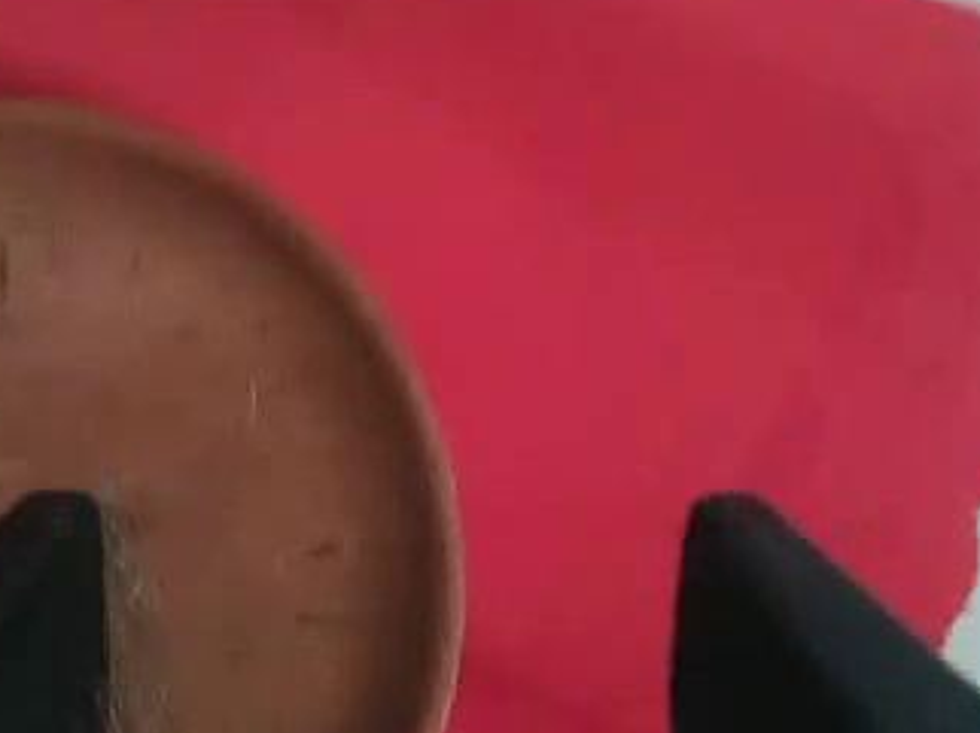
jaw tip to the red cloth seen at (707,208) distance:
14.2 centimetres
